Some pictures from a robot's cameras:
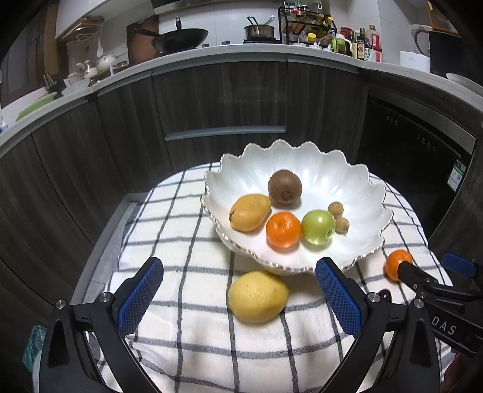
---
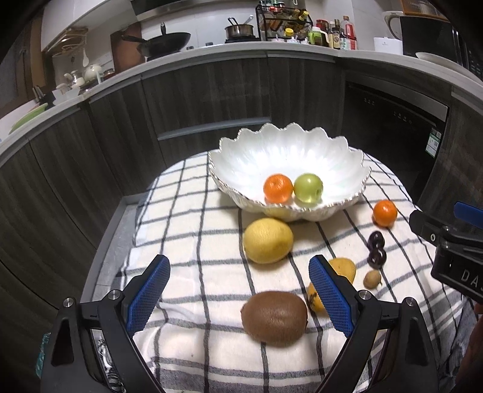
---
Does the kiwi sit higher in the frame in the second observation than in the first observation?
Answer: no
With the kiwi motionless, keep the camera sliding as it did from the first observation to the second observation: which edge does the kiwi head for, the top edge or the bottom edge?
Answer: the bottom edge
